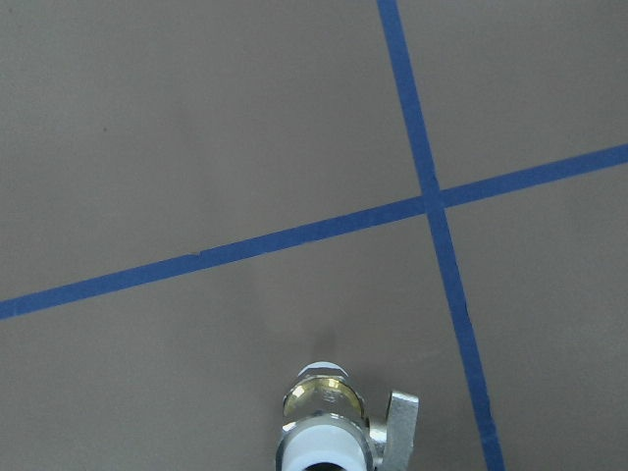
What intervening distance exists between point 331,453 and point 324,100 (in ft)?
0.572

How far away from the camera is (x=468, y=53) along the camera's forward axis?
0.806 ft

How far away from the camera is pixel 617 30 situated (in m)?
0.243

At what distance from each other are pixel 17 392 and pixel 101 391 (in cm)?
5.0

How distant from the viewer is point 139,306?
0.852ft

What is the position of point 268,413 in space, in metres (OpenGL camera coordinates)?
(-0.026, -0.102, -0.263)

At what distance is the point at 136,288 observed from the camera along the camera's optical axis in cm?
25.9

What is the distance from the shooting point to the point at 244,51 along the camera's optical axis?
248 mm

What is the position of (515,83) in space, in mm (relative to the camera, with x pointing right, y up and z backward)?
(109, 83, -246)

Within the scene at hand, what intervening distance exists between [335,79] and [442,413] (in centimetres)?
19.7

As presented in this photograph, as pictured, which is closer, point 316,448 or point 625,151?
point 316,448

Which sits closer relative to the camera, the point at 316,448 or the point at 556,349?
the point at 316,448

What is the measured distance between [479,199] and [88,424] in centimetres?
25.9

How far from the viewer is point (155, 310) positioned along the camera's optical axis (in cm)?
26.0

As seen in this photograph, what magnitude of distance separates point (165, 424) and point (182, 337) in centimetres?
5.3

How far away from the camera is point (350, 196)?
25.3 centimetres

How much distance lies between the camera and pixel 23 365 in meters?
0.264

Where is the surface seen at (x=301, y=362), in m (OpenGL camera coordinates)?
(-0.007, -0.071, -0.260)

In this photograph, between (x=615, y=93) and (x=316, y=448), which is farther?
(x=615, y=93)

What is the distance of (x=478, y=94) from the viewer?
0.247m

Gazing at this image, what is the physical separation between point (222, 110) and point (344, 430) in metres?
0.174
